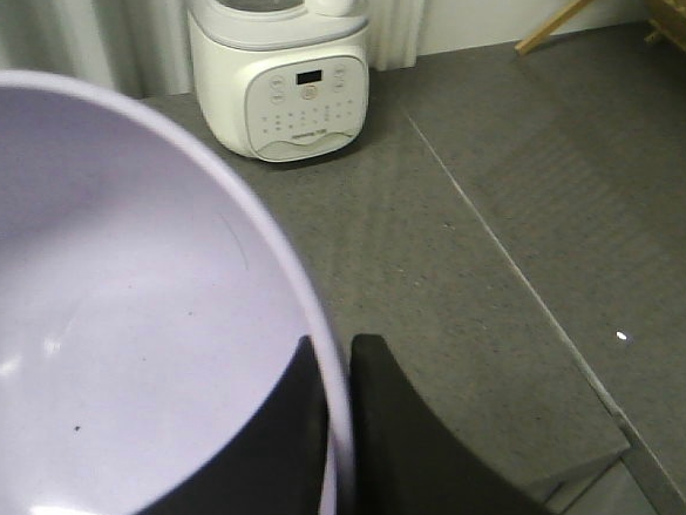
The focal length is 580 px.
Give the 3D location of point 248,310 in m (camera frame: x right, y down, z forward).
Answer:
(-0.025, 0.014, 0.154)

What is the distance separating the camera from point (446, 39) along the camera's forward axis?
93.5 cm

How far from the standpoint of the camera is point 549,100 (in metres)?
0.875

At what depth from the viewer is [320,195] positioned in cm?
71.0

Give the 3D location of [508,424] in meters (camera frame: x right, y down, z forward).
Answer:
(0.145, 0.146, 0.521)

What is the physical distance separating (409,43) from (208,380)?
82.9cm

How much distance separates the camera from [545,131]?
822 millimetres

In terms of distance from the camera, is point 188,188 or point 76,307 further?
point 76,307

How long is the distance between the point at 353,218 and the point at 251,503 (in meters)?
0.625

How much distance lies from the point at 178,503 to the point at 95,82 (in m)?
0.858

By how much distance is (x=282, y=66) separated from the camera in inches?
24.16

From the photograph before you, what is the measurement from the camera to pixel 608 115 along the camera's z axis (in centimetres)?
85.5

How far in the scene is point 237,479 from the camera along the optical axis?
70 mm

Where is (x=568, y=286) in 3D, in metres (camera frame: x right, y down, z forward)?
(0.241, 0.031, 0.630)

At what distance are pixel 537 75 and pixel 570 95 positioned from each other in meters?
0.067

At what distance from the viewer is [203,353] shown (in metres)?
0.163

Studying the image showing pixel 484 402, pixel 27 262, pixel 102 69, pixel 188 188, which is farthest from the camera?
pixel 102 69

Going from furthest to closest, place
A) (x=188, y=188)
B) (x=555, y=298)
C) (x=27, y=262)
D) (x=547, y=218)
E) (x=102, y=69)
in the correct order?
(x=102, y=69) → (x=547, y=218) → (x=555, y=298) → (x=27, y=262) → (x=188, y=188)

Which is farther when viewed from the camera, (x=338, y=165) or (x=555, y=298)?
(x=338, y=165)

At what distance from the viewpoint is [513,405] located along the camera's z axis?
533mm

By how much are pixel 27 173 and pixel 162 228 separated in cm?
3.5

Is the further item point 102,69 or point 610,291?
point 102,69

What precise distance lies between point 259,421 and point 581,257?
64.1 centimetres
